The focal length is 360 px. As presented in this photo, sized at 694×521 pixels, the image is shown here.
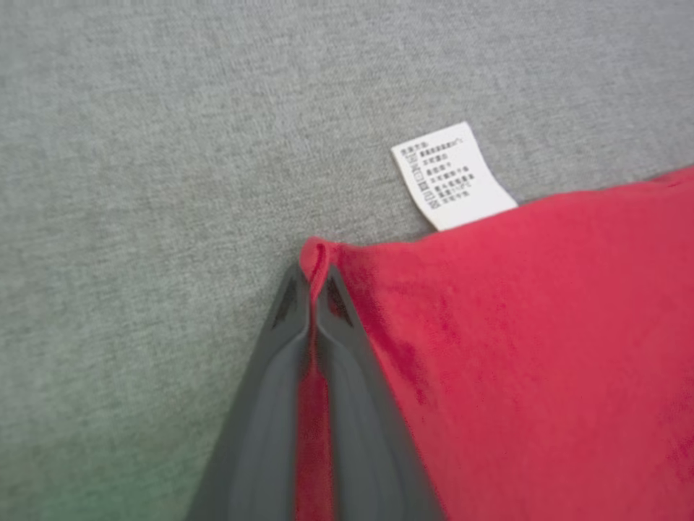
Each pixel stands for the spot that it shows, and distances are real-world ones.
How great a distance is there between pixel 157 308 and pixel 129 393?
0.020m

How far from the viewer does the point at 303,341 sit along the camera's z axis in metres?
0.076

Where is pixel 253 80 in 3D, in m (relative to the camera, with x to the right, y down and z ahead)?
(-0.027, -0.051, 0.098)

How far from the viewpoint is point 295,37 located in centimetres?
10.4

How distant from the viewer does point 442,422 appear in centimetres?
9.0

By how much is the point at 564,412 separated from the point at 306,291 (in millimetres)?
75

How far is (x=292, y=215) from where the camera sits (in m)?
0.093

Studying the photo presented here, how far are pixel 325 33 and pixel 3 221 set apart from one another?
0.335 ft

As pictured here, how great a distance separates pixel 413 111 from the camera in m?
0.106

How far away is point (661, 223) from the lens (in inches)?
4.57

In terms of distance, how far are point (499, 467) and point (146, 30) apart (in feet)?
0.498

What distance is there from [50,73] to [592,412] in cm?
17.3

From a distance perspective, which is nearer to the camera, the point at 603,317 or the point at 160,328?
the point at 160,328

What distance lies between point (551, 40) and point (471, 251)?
0.084 m

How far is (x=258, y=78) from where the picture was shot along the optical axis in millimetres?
99

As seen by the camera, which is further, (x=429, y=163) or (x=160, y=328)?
(x=429, y=163)

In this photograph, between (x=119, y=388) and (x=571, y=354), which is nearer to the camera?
(x=119, y=388)

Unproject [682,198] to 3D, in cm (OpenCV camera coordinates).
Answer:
(11.0, -2.0, 12.0)

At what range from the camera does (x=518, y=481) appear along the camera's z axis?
0.091 meters

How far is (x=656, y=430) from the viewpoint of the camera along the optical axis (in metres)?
0.102

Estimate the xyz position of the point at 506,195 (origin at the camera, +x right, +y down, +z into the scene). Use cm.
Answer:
(4.7, -1.9, 10.7)
